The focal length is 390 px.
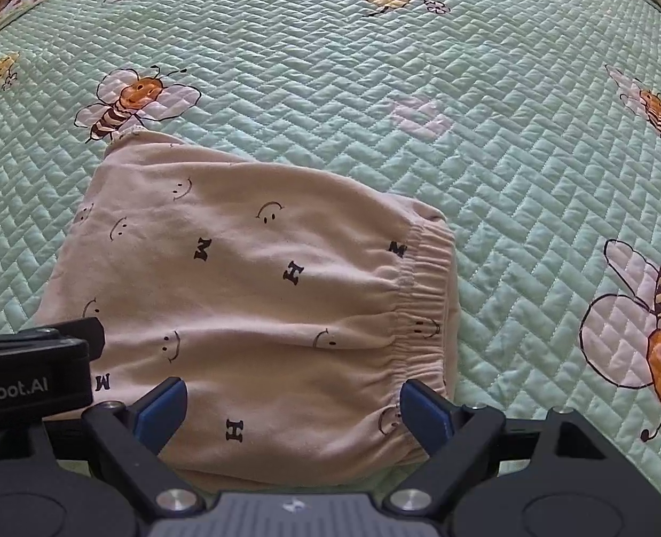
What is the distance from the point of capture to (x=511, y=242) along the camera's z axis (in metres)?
0.238

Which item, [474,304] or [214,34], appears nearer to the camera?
[474,304]

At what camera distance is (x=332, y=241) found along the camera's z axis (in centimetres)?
20.4

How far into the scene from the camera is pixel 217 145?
278 mm

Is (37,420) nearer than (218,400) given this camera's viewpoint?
Yes

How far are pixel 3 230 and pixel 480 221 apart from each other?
14.87 inches

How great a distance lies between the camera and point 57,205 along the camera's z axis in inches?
10.32

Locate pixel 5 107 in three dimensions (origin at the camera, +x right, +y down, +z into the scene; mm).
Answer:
(-407, -217, 350)

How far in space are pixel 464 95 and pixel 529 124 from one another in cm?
6.1

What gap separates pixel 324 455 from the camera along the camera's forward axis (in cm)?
16.2

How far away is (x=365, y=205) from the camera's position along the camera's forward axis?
0.679ft

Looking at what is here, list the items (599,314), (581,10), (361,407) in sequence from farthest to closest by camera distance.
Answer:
(581,10) > (599,314) > (361,407)

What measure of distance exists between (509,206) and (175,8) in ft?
1.520

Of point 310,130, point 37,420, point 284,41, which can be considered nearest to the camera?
point 37,420

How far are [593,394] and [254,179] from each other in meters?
0.239

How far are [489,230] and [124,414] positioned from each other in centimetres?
22.8

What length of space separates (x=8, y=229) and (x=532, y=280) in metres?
0.401

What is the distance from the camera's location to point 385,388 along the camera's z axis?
17.4cm

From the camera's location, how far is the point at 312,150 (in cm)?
27.5

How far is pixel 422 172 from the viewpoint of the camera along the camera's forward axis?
0.866 ft

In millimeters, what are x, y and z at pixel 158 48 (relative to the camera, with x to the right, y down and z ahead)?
(-187, -251, 368)

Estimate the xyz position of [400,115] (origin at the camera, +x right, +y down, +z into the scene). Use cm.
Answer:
(5.6, -12.0, 29.2)

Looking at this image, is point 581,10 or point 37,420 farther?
point 581,10
